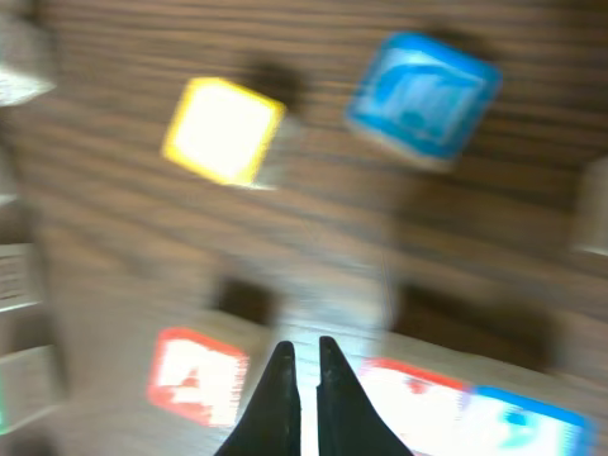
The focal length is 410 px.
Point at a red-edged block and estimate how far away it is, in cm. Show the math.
Location: (200, 365)
Opposite edges: (187, 416), (207, 335)
Size in the image = √((207 - 187)² + (416 - 335)²) = 83 px
Real size ≈ 3.0 cm
Depth = focal length × real size / size in the image = 410 × 3.0 / 83 = 14.8 cm
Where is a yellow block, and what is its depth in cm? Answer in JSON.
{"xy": [228, 118], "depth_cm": 13.9}
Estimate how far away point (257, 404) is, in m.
0.065
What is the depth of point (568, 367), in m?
0.137
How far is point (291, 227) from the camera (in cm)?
16.4
